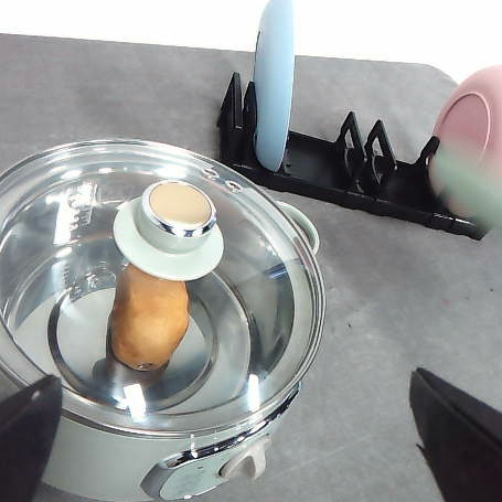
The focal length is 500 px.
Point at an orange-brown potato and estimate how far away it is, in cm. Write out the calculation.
Pixel: (149, 319)
Edge pixels: (112, 310), (185, 333)
Span in the image = sqrt((185 - 112)^2 + (333 - 310)^2) = 77 px
True span: about 5.7 cm
Distance = focal length * true span / span in the image = 500 * 5.7 / 77 = 37.0 cm
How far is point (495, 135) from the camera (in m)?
0.609
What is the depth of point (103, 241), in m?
0.428
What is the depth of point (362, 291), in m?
0.595
